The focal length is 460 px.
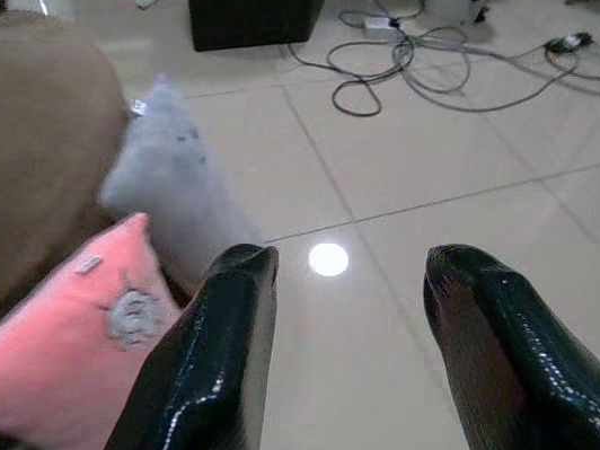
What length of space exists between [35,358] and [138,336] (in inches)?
4.44

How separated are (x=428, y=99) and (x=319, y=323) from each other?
2.648ft

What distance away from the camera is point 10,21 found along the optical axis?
2.602 ft

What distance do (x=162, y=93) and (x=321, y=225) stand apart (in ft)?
1.490

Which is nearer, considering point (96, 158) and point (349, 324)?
point (96, 158)

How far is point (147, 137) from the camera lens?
2.136 feet

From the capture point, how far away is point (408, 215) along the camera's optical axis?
3.480ft

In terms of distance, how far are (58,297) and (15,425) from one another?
13.0cm

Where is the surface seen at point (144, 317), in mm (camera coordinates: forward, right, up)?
(562, -187, -112)

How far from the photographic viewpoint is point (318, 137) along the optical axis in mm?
1208

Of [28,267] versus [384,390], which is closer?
[28,267]

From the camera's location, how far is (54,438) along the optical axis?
1.686 feet

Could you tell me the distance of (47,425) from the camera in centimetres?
49.8

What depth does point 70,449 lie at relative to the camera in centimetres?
54.3

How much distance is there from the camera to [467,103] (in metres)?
1.354

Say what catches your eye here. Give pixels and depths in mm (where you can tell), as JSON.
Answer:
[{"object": "sofa", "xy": [24, 147]}, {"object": "pink cushion", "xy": [67, 350], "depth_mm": 487}, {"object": "grey pillow", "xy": [168, 193], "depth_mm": 644}]

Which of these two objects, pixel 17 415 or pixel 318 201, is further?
pixel 318 201

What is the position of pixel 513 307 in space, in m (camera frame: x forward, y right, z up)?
(0.066, 0.031, -0.012)
